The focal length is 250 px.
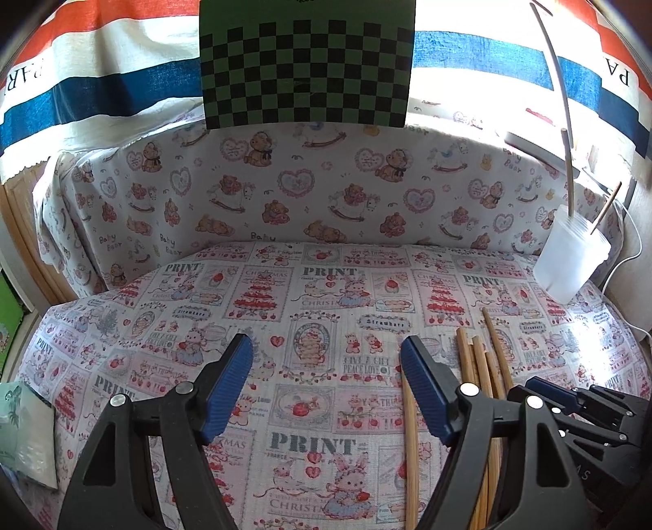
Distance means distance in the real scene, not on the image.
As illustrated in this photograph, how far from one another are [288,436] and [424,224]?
0.253m

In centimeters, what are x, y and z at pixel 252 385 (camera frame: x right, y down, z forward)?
(-5.2, 8.1, 16.1)

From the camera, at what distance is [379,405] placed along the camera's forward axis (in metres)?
0.151

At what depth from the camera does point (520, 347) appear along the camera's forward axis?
178mm

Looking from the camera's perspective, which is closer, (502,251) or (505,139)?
(505,139)

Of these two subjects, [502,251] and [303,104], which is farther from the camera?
[502,251]

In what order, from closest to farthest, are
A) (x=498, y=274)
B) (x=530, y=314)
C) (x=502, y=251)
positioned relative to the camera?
(x=530, y=314) → (x=498, y=274) → (x=502, y=251)

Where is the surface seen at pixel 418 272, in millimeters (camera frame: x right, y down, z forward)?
(96, 0, 245)

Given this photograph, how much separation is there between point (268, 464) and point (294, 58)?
282mm

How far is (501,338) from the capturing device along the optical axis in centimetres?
18.7

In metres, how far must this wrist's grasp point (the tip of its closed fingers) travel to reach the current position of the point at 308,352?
0.059

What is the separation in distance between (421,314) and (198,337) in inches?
7.56

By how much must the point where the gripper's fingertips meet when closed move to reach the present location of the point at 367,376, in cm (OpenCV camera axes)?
(3.1, 3.9, 3.6)

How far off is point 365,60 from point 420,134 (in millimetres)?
91

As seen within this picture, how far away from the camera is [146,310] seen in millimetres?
212

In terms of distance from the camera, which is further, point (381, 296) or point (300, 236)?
point (300, 236)

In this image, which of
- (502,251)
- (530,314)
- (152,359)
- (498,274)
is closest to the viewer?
(152,359)

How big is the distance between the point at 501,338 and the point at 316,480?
19.6cm

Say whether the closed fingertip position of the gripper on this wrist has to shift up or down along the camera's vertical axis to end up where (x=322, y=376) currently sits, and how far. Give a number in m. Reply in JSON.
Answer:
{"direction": "down", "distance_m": 0.039}

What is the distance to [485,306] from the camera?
8.49 inches

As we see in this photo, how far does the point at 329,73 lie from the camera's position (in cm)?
14.9

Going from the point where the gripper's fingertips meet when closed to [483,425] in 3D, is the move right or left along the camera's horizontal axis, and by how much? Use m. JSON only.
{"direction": "right", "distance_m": 0.046}

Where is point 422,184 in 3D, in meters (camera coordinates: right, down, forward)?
(0.102, -0.092, 0.236)

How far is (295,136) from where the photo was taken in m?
0.205

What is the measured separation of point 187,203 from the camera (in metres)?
0.243

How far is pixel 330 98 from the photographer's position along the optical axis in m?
0.164

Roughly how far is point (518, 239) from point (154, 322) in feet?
1.507
